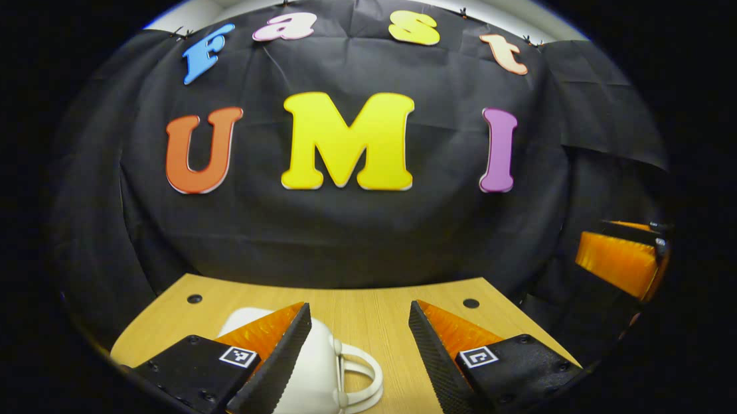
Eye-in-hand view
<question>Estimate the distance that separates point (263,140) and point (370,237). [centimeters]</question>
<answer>42 cm</answer>
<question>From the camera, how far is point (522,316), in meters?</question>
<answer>0.40 m</answer>
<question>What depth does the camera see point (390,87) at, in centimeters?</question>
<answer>50 cm</answer>
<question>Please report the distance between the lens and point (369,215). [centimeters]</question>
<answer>56 cm</answer>
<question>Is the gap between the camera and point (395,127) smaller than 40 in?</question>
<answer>Yes</answer>
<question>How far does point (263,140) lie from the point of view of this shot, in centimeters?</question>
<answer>48 cm</answer>
